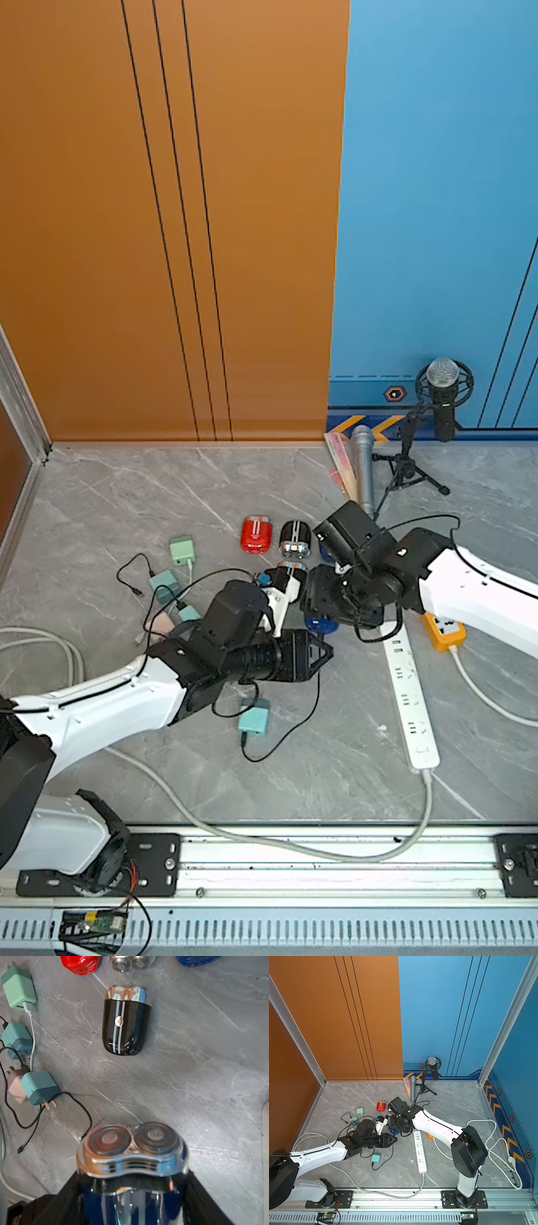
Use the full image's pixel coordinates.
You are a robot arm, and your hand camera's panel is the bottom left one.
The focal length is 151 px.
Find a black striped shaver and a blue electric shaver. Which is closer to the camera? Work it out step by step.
Black striped shaver: pixel (126, 1026), depth ≈ 16.5 cm
Blue electric shaver: pixel (132, 1149), depth ≈ 6.9 cm
Depths: 6.9 < 16.5
Answer: blue electric shaver
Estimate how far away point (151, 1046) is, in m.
0.190
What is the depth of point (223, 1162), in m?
0.178
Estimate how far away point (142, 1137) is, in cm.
7.4
